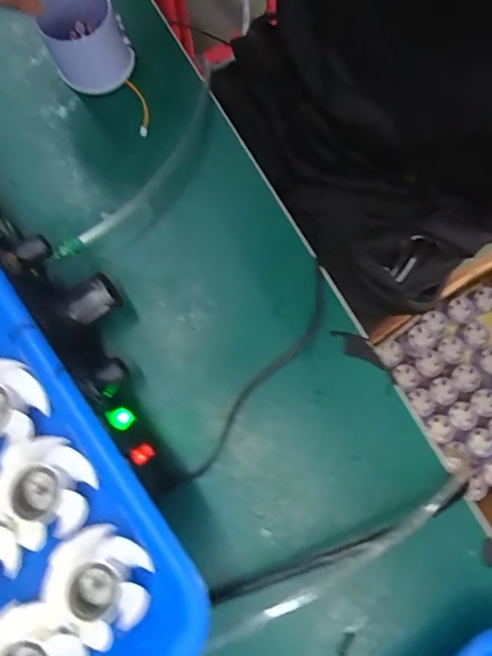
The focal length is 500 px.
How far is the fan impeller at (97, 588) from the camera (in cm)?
22.4
